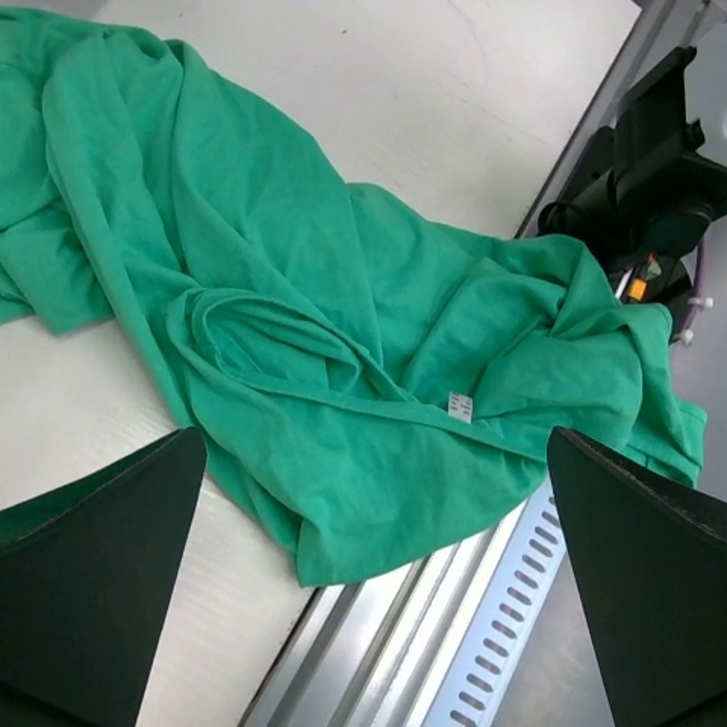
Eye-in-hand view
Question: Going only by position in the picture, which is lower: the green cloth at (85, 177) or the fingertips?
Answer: The fingertips.

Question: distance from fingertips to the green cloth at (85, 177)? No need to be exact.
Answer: About 23 centimeters.

